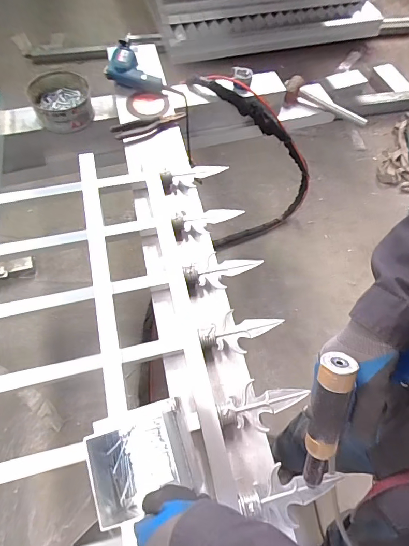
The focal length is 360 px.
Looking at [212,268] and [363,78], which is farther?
[363,78]

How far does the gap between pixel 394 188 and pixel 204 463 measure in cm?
167.0

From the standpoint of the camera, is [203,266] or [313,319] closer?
[203,266]

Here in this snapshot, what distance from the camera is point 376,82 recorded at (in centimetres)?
214.9

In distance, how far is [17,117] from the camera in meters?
1.029

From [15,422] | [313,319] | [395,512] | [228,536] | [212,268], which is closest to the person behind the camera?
[228,536]

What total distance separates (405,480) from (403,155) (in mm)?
1875

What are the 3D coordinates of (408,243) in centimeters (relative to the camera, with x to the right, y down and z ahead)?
(22.2, -3.2, 38.9)

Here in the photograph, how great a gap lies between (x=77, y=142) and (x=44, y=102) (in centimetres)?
13.5

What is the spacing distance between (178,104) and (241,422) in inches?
36.26

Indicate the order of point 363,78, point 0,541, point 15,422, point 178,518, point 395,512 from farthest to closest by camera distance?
point 363,78 > point 15,422 > point 0,541 > point 395,512 > point 178,518

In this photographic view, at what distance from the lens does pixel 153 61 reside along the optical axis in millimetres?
1124

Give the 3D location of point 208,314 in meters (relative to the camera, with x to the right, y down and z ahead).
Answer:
(0.007, 0.079, 0.682)

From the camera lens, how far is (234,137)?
4.057 feet

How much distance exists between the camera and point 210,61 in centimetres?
246.7

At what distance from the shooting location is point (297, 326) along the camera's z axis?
1.412 metres

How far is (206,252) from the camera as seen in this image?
76.4cm

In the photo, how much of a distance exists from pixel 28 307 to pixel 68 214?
0.281 m

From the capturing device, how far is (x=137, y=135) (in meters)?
0.983

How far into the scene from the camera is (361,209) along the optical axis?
169.7cm

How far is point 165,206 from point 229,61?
212.1 centimetres

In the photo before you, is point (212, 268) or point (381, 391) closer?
point (381, 391)

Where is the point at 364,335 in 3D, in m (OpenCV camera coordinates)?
(0.170, 0.066, 0.379)
